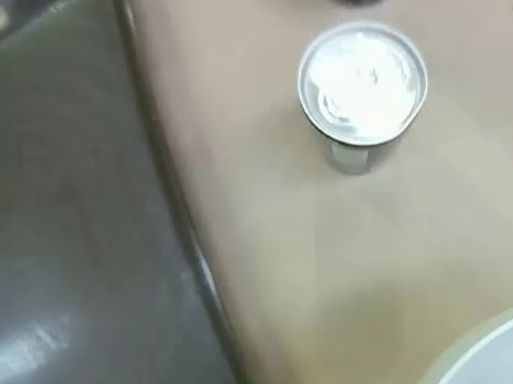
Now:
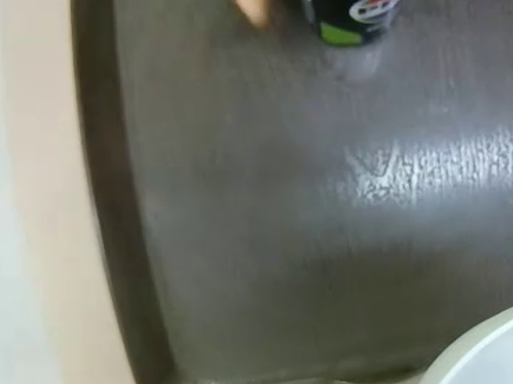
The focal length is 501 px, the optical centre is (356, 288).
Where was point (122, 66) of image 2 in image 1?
out of view
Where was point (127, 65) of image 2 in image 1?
out of view
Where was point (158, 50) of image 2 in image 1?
out of view
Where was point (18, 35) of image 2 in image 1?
out of view
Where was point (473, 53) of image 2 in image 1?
[66, 195]
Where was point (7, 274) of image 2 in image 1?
out of view
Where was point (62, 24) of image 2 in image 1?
out of view
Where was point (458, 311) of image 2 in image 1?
out of view
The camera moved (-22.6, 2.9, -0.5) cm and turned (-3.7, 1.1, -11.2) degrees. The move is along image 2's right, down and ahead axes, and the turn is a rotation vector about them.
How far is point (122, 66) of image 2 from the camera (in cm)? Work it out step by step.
Same point in image 1: out of view, so can't triangulate
Depth ≈ 23.8 cm
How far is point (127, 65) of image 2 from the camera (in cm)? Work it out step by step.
Same point in image 1: out of view, so can't triangulate
Depth ≈ 23.8 cm
